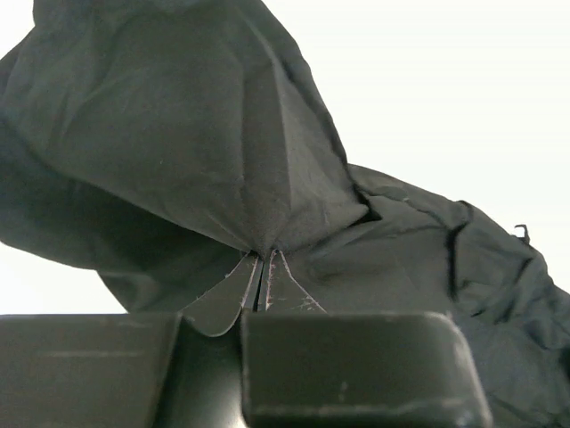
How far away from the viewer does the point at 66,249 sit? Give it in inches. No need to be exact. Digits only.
10
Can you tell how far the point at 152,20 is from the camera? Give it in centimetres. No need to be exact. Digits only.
24
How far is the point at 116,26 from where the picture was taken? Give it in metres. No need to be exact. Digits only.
0.23
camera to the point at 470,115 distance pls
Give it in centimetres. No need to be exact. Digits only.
37
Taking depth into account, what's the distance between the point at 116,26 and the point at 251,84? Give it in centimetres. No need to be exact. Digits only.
10
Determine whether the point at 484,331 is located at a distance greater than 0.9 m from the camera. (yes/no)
no
